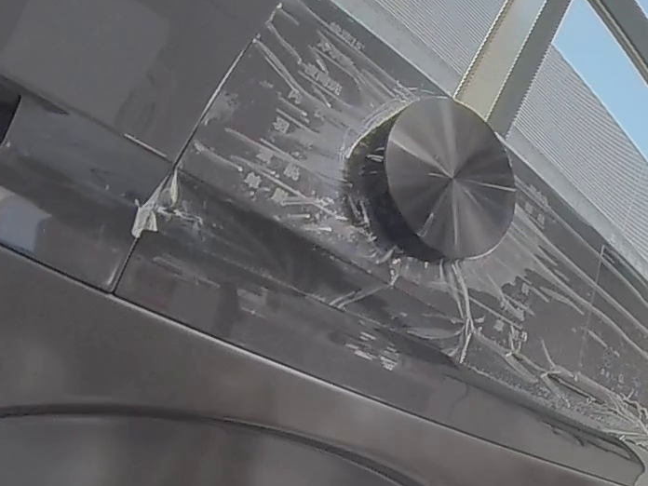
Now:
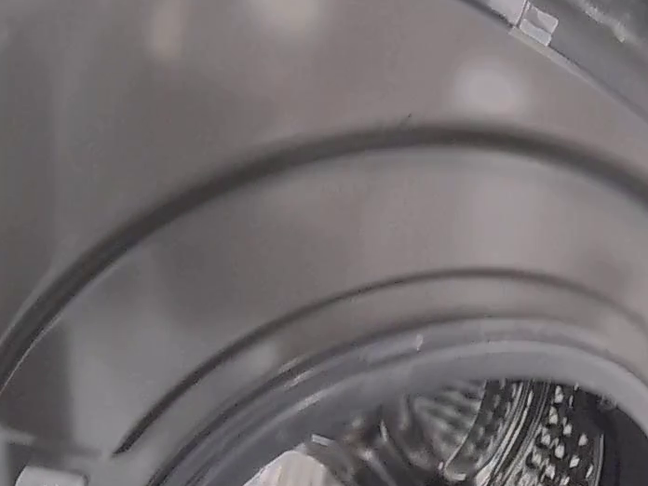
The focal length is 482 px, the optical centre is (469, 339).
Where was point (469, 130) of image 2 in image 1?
[69, 405]
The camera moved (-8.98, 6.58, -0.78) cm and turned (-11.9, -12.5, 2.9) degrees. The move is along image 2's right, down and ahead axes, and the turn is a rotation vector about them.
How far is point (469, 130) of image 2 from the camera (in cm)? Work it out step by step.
Same point in image 1: (69, 405)
Lens distortion: too large to triangulate
Depth by eye ~ 15.0 cm
